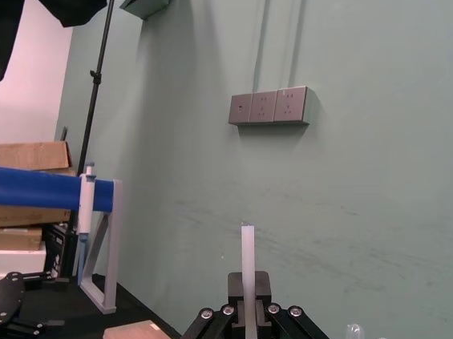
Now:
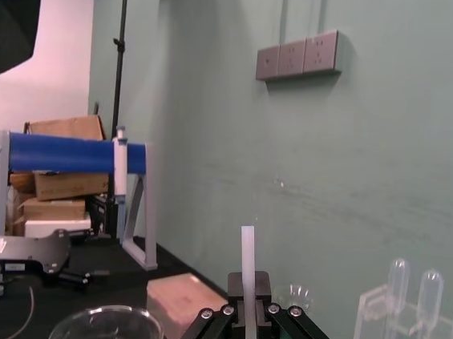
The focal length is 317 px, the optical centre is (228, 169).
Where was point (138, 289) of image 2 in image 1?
[93, 336]
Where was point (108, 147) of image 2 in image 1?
[75, 182]
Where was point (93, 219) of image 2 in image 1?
[49, 250]
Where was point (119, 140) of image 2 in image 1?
[87, 177]
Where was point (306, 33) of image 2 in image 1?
[278, 85]
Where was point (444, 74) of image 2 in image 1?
[400, 135]
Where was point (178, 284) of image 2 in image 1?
[137, 332]
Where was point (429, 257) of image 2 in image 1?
[386, 308]
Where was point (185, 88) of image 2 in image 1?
[158, 124]
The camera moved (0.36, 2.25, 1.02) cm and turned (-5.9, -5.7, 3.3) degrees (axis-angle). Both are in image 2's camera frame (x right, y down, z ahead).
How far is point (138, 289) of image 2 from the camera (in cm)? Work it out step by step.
Same point in image 1: (93, 336)
Lens distortion: small
Without the rotation = (93, 336) rotated by (5.9, 5.7, -3.3) degrees = (142, 297)
Disparity in y = 297 − 289 = 8 px, too small to triangulate
Depth ≈ 59.5 cm
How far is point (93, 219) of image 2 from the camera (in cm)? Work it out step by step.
Same point in image 1: (49, 250)
Lens distortion: small
Without the rotation = (49, 250) rotated by (5.9, 5.7, -3.3) degrees = (95, 222)
Disparity in y = 222 − 219 = 3 px, too small to triangulate
Depth ≈ 178.2 cm
